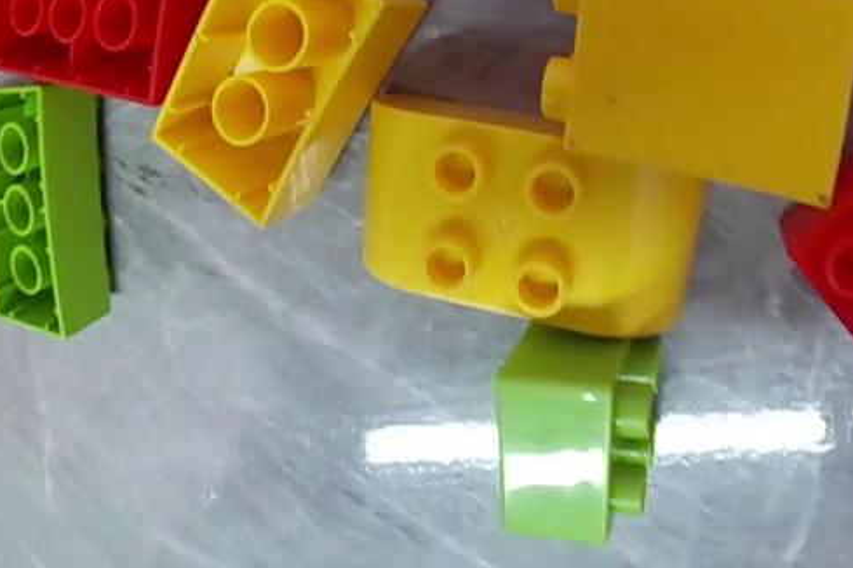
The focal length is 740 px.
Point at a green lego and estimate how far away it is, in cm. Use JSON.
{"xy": [577, 398], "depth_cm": 11.4}
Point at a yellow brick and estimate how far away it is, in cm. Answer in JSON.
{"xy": [712, 67], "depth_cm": 8.7}
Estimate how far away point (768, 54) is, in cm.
8.3
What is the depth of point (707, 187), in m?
0.121
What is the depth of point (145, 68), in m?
0.130
